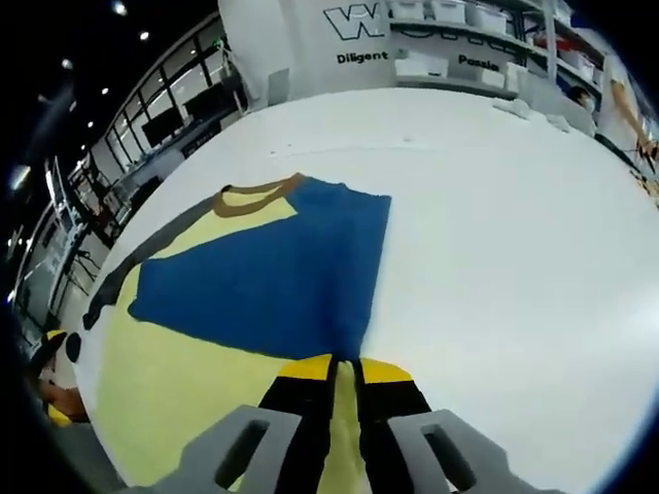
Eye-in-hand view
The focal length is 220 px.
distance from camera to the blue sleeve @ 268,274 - 16.2 centimetres
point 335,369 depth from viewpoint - 9.7 centimetres
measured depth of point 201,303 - 15.7 centimetres
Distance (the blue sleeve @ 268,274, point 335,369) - 9.4 centimetres
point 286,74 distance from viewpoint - 136.1 centimetres
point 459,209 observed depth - 18.3 centimetres
